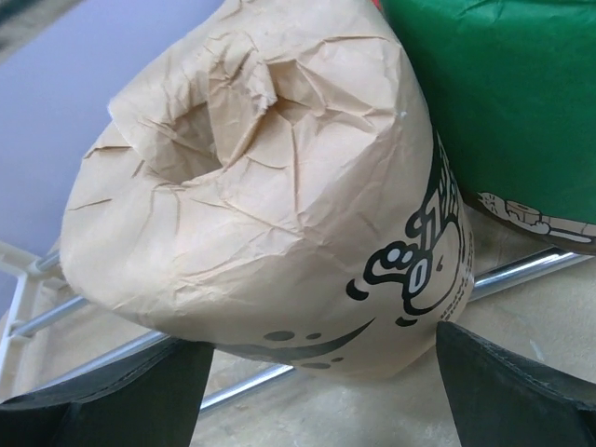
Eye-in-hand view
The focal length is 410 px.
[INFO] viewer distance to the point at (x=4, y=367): 11.6 in
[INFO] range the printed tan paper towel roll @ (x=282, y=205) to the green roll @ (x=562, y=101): 2.6 in
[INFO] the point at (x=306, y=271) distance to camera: 3.3 in
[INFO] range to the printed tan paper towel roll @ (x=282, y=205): 3.3 in
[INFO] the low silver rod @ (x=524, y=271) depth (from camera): 6.3 in
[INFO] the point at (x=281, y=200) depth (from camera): 3.3 in
